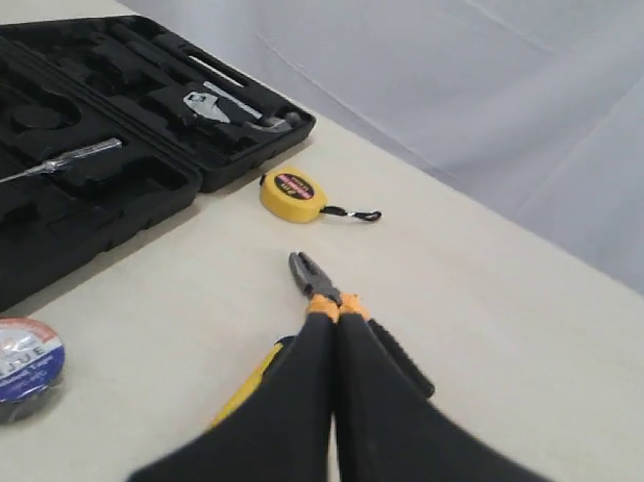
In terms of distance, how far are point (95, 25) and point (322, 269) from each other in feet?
1.199

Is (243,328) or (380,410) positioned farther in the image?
(243,328)

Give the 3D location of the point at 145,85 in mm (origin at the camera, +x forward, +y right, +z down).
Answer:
(511, -177, -156)

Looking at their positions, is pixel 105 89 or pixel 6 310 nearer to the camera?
pixel 6 310

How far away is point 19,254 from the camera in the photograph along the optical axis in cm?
29.8

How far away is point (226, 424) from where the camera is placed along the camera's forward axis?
0.072m

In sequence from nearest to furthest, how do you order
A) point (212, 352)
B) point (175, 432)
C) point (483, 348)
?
1. point (175, 432)
2. point (212, 352)
3. point (483, 348)

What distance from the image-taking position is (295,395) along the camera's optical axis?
0.080m

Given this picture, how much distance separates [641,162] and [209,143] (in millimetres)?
558

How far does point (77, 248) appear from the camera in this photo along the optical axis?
32.6 cm

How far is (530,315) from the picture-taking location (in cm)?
50.4

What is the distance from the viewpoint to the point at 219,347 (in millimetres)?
331

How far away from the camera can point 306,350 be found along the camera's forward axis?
0.316 feet

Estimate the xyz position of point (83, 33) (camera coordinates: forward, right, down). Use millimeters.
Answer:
(520, -243, -212)

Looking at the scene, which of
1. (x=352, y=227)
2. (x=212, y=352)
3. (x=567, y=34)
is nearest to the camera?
(x=212, y=352)

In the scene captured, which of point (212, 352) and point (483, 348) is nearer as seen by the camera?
point (212, 352)

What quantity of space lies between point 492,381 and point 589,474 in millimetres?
87

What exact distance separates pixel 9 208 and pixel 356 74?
64.8 cm

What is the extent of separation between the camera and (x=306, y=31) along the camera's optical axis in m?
0.852

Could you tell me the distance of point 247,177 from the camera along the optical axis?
1.618 feet

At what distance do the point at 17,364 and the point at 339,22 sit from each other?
73.0 centimetres

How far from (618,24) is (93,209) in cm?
66.9

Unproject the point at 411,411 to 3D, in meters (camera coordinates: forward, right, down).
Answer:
(0.076, 0.013, 0.025)
